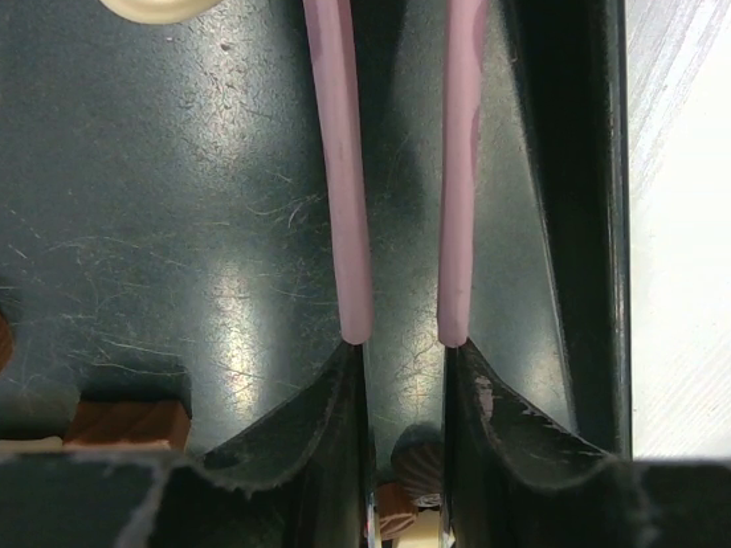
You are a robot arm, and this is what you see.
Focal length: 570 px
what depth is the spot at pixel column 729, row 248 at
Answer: Roughly 17.1 centimetres from the viewpoint.
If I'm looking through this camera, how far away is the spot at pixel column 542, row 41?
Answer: I'd say 11.7 centimetres.
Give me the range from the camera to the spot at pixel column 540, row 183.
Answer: About 14.7 centimetres from the camera.
